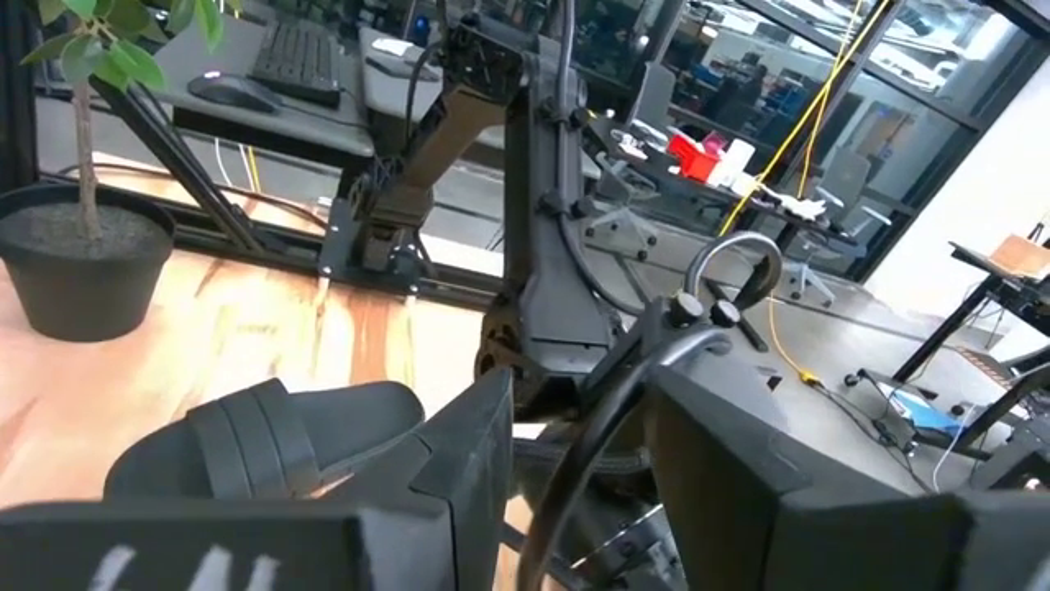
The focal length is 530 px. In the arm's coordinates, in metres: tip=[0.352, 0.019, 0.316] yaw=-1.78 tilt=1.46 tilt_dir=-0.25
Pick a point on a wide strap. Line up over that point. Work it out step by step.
Wide strap: pixel (256, 448)
Spot straight below the gripper: below the image
Error right in the image ≈ -0.122 m
Error up in the image ≈ 0.194 m
Image right, in the arm's axes = (cos(yaw), sin(yaw)) = (cos(-1.78), sin(-1.78)) = (-0.208, -0.978)
Image up, in the arm's axes = (-sin(yaw), cos(yaw)) = (0.978, -0.208)
Move = error right * image right + error up * image up = -0.122 * (-0.208, -0.978) + 0.194 * (0.978, -0.208) = (0.215, 0.079) m
New position = tip + move = (0.352, 0.019) + (0.215, 0.079) = (0.567, 0.098) m
Length of the move = sqrt(0.215^2 + 0.079^2) = 0.229 m
Lined up to begin with (within 0.02 m)? 0.229 >= 0.02, so no
